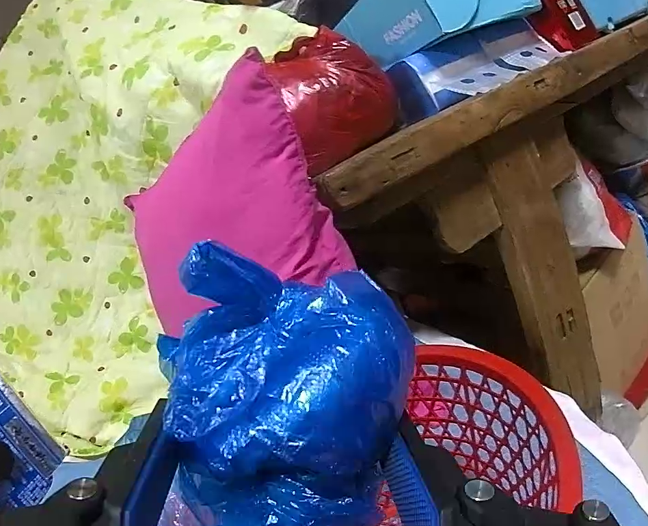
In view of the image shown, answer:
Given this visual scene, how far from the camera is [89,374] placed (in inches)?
36.82

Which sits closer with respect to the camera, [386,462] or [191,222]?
[386,462]

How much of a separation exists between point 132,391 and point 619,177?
51.36 inches

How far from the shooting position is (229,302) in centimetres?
10.7

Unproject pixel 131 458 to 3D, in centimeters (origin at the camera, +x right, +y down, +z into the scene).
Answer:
(-4.3, 4.4, 8.0)

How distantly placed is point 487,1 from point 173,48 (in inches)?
21.18

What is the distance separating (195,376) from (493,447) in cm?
21.2

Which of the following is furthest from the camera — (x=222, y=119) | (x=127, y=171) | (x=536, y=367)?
(x=127, y=171)

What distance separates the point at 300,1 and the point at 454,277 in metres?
0.626

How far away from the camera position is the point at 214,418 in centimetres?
9.3

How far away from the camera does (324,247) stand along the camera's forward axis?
13.59 inches

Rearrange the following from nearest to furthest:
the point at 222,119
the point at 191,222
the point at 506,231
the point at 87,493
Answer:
1. the point at 87,493
2. the point at 222,119
3. the point at 191,222
4. the point at 506,231

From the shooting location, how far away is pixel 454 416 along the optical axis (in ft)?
0.840

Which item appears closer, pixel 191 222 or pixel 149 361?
pixel 191 222

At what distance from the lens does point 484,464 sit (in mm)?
246

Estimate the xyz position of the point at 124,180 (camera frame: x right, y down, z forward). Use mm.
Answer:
(-426, -186, 825)

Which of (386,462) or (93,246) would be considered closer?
(386,462)

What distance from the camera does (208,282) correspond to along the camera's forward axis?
10.4 cm

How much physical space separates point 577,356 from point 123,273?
3.398 feet

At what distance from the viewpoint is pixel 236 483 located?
0.306 ft

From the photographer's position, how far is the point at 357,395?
0.313 ft

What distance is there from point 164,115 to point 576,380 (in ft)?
2.661

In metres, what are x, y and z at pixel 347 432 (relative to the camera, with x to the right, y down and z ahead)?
(0.006, 0.040, 0.094)
